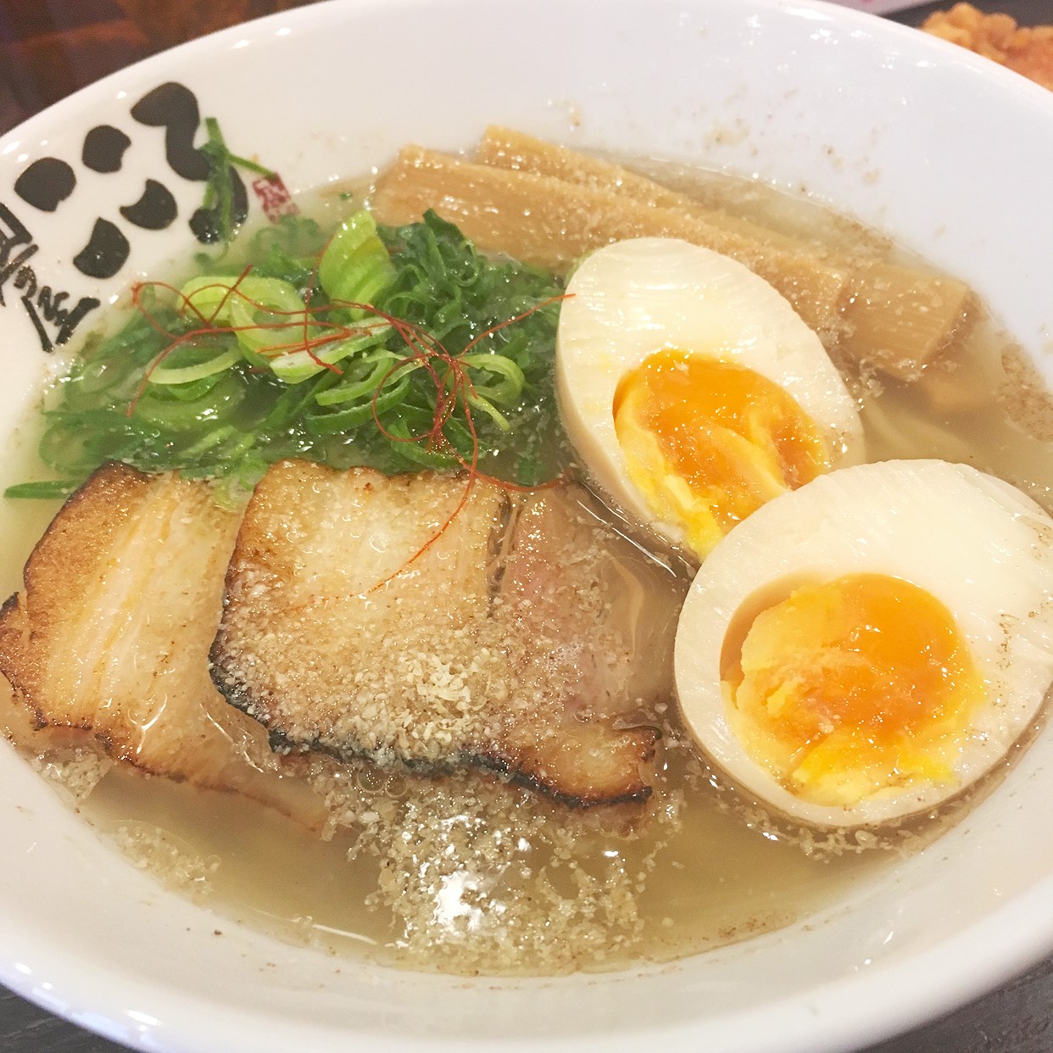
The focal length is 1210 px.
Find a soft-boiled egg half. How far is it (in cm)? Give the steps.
Location: (695, 390)
Opposite edges: (578, 266), (790, 487)
Apparent size = sqrt((790 - 578)**2 + (487 - 266)**2) = 306 px
Actual size ~ 4.8 cm
Depth = focal length * actual size / apparent size = 1210 * 4.8 / 306 = 19.0 cm
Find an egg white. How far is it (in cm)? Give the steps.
Location: (688, 322)
Opposite edges: (558, 337), (834, 366)
Apparent size = sqrt((834 - 558)**2 + (366 - 337)**2) = 278 px
Actual size ~ 4.4 cm
Depth = focal length * actual size / apparent size = 1210 * 4.4 / 278 = 19.2 cm
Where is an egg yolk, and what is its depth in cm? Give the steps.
Location: (853, 690)
Opposite edges: (729, 704), (977, 675)
Apparent size = sqrt((977 - 729)**2 + (704 - 675)**2) = 250 px
Actual size ~ 3.3 cm
Depth = focal length * actual size / apparent size = 1210 * 3.3 / 250 = 16.0 cm
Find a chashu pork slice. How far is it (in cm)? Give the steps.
Location: (436, 629)
Opposite edges: (231, 562), (638, 699)
Apparent size = sqrt((638 - 231)**2 + (699 - 562)**2) = 429 px
Actual size ~ 6.0 cm
Depth = focal length * actual size / apparent size = 1210 * 6.0 / 429 = 16.9 cm
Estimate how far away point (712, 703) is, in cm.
16.3
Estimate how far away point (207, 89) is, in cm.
21.0
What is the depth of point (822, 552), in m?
0.17
